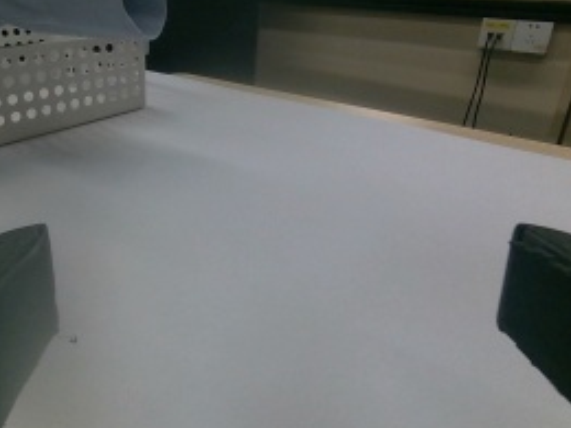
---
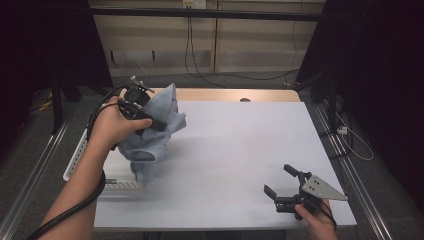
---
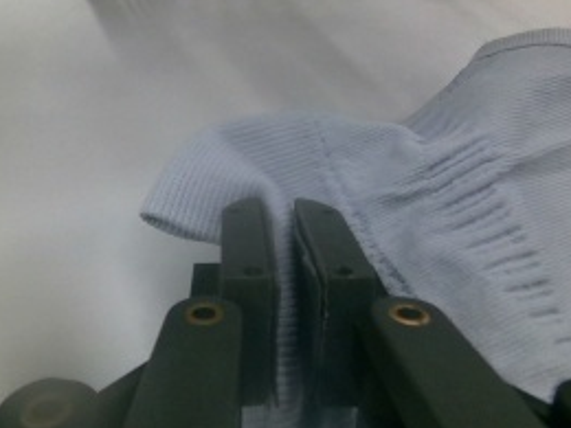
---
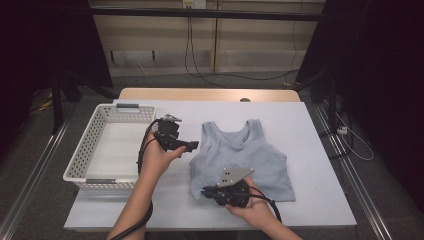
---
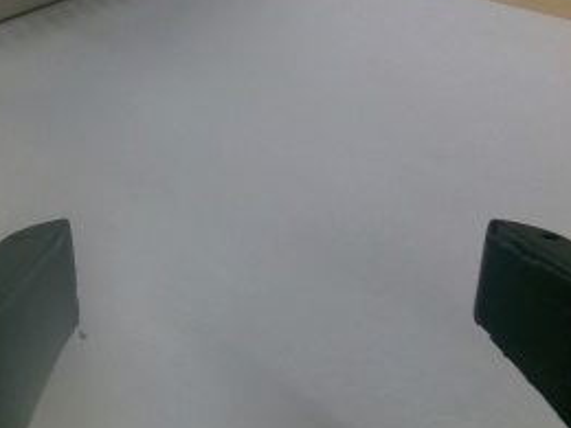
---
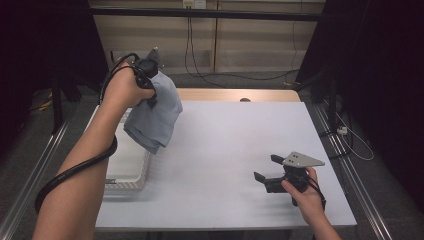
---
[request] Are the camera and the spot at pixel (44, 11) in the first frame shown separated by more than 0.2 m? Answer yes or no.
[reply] Yes.
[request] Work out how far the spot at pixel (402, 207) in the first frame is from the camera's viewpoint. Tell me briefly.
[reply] Close to 0.325 m.
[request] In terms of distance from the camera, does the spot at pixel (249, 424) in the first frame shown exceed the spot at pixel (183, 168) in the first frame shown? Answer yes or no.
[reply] No.
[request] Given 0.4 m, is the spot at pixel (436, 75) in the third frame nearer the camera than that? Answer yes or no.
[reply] Yes.
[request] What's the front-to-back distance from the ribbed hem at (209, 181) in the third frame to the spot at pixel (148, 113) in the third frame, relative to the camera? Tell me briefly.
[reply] Estimated 0.066 m.
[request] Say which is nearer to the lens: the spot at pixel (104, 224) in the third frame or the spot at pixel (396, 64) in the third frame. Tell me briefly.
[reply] That's the spot at pixel (104, 224) in the third frame.
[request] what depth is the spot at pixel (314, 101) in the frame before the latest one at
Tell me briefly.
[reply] Somewhere near 0.274 m.
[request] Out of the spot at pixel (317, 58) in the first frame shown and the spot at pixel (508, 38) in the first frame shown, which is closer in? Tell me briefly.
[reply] The spot at pixel (508, 38) in the first frame shown is the nearer one.
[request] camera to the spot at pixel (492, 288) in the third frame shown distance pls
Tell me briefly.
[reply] 0.126 m, roughly.
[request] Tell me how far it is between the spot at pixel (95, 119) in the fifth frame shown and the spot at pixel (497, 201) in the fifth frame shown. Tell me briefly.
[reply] Looks like 0.210 m.
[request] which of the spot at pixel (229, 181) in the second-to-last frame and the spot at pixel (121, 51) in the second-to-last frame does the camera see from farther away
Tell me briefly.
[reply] The spot at pixel (121, 51) in the second-to-last frame sits farther back.
